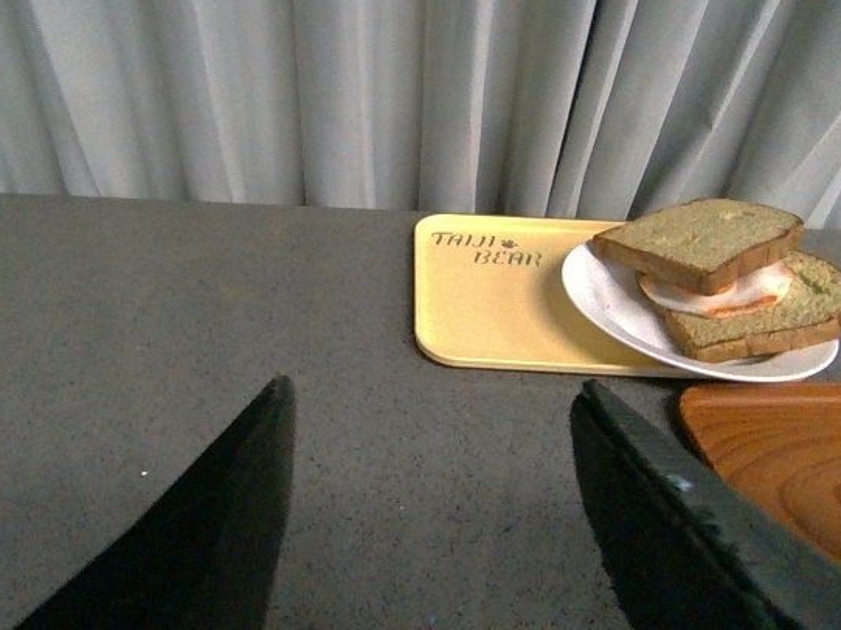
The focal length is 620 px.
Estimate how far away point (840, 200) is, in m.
0.662
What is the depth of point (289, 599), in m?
0.317
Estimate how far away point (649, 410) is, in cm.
43.5
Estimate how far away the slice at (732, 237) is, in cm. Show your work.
Real size ≈ 13.9 cm
Edges: (632, 268), (800, 217)
Size in the image = sqrt((800 - 632)^2 + (268 - 217)^2) = 176 px
Distance = focal length * real size / size in the image = 620 * 13.9 / 176 = 49.0 cm
